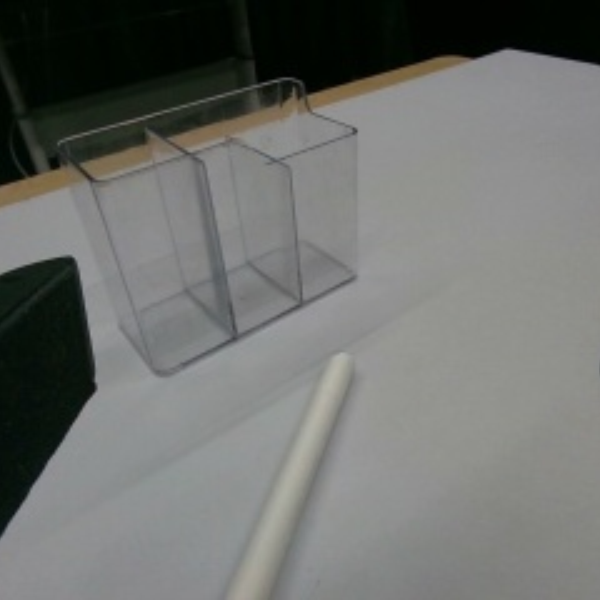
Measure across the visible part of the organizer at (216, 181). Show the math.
Real size: about 11.4 cm
Opposite edges: (193, 103), (270, 318)
Size in pixels = sqrt((270 - 193)^2 + (318 - 103)^2) = 228 px
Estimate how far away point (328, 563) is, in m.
0.185
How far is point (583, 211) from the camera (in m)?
0.361
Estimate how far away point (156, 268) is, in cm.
23.3
